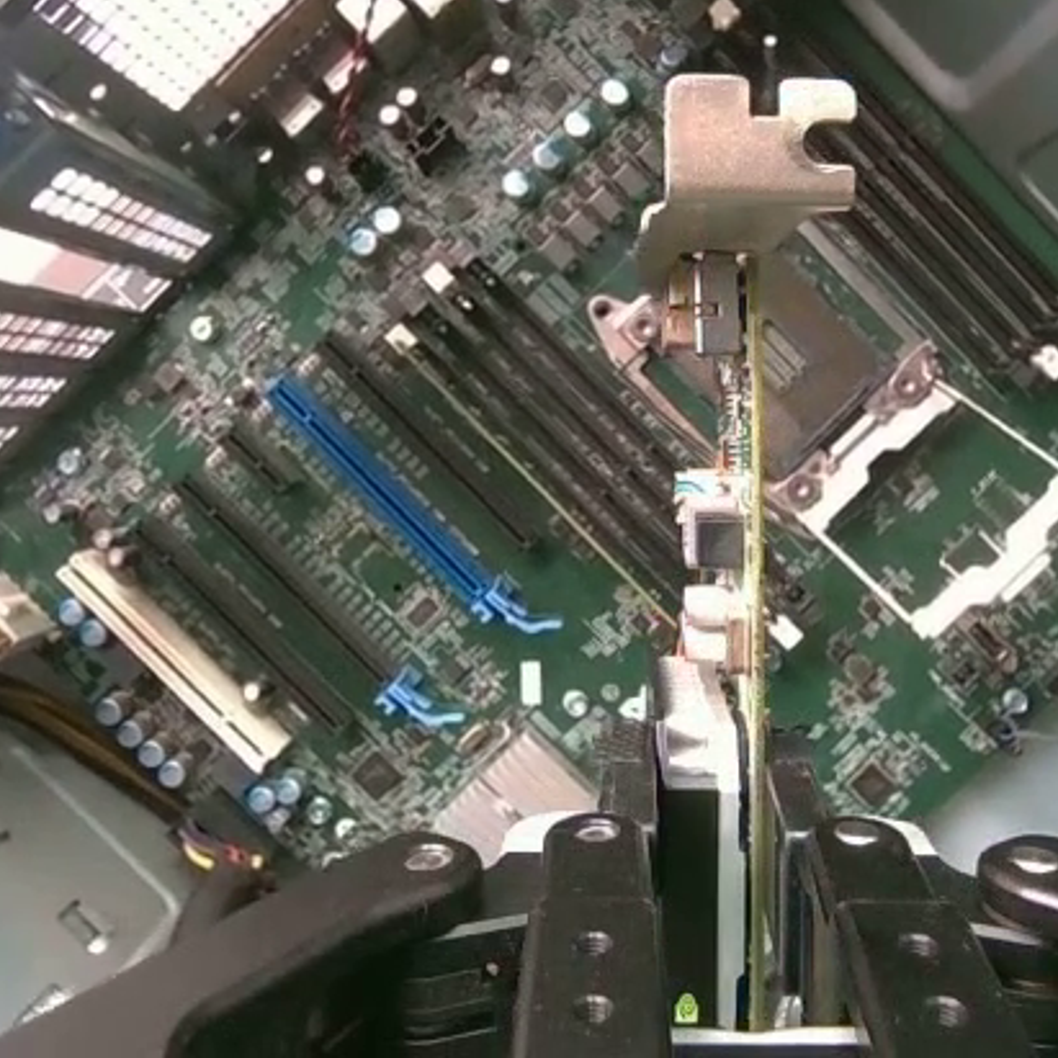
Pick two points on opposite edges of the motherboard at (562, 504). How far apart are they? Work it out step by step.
Real size ≈ 30.8 cm
Edges: (258, 820), (939, 114)
Apparent size = √((939 - 258)² + (820 - 114)²) = 981 px
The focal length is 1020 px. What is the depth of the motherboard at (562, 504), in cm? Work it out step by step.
Distance from the camera = focal length × real size / apparent size = 1020 × 30.8 / 981 = 32.0 cm
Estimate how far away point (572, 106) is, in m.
0.314
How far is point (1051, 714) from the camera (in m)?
0.332
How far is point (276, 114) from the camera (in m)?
0.298
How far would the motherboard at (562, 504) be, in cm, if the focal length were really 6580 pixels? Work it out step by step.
Distance from the camera = focal length × real size / apparent size = 6580 × 30.8 / 981 = 206.6 cm
